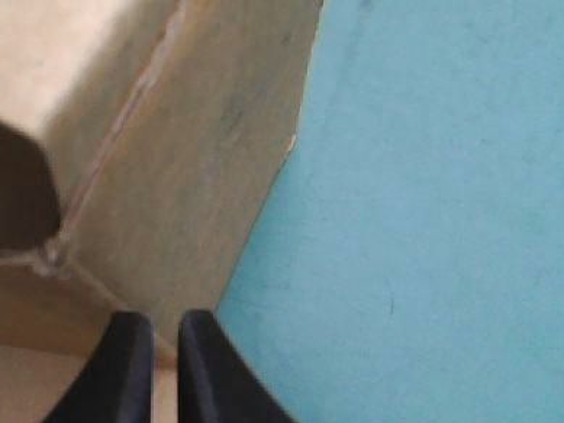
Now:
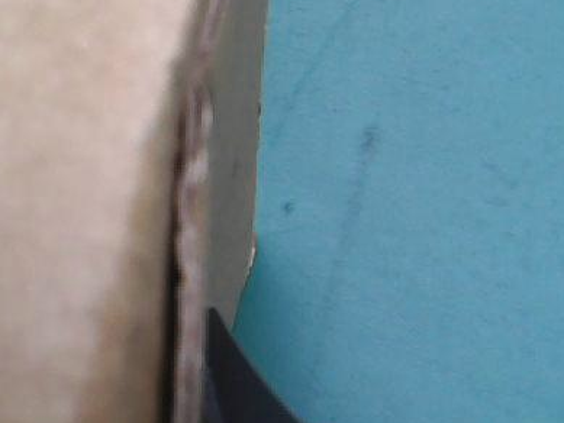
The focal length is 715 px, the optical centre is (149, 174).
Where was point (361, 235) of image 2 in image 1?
[356, 76]
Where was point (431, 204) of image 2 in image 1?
[416, 54]
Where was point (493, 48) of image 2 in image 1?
out of view
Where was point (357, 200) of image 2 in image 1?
[354, 48]
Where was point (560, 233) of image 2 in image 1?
[520, 81]
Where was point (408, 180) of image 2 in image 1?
[398, 33]
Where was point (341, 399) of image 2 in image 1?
[331, 204]
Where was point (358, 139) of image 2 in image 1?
out of view
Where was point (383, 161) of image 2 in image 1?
[378, 17]
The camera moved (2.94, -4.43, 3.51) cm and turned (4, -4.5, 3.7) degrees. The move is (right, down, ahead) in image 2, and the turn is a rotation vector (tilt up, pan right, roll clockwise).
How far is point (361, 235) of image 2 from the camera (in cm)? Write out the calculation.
Same point in image 1: (356, 76)
Lens distortion: small
Corrected for the turn = (356, 76) rotated by (-4, 4.5, -3.7) degrees = (411, 109)
Parallax in y = 109 − 235 = -126 px
Pixels from centre = 109 − 174 = -65 px
Depth = (focal length × move down − pixels from centre × move ahead) / parallax = (715 × (-4.43) − (-65) × 3.51) / (-126) = (-3167.45 − (-228.15)) / (-126) = -2939.3 / (-126) = 23.3 cm
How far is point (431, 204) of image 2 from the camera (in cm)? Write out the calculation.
Same point in image 1: (416, 54)
Lens distortion: small
Corrected for the turn = (416, 54) rotated by (-4, 4.5, -3.7) degrees = (472, 83)
Parallax in y = 83 − 204 = -121 px
Pixels from centre = 83 − 174 = -91 px
Depth = (focal length × move down − pixels from centre × move ahead) / parallax = (715 × (-4.43) − (-91) × 3.51) / (-121) = (-3167.45 − (-319.41)) / (-121) = -2848.04 / (-121) = 23.5 cm
